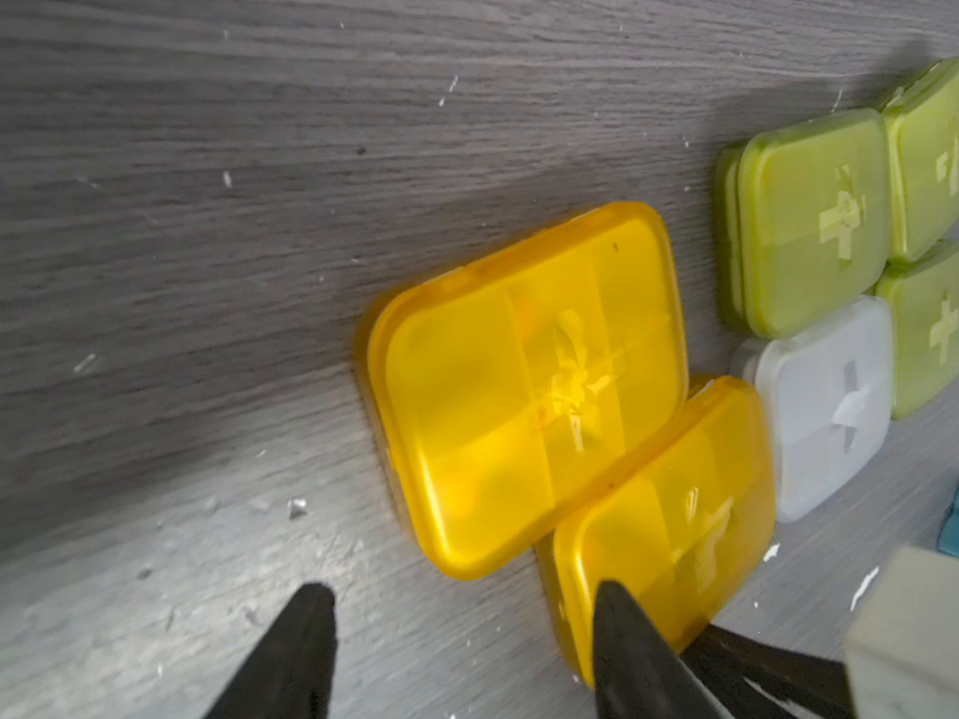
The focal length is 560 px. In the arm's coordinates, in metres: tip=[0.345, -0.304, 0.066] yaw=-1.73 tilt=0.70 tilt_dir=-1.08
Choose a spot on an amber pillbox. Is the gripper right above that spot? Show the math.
Amber pillbox: at (527, 383)
Going straight down, the gripper lands at: (339, 514)
Offset right in the image ≈ 0.040 m
Offset up in the image ≈ 0.030 m
Image right, in the arm's axes = (cos(yaw), sin(yaw)) = (cos(-1.73), sin(-1.73)) = (-0.159, -0.987)
Image up, in the arm's axes = (-sin(yaw), cos(yaw)) = (0.987, -0.159)
Move = offset right × image right + offset up × image up = 0.040 × (-0.159, -0.987) + 0.030 × (0.987, -0.159) = (0.023, -0.044) m
Goal = tip + move = (0.345, -0.304) + (0.023, -0.044) = (0.368, -0.348) m
Distance to move = √(0.023² + (-0.044)²) = 0.050 m
Lined up (within 0.02 m)? 0.050 ≥ 0.02, so no
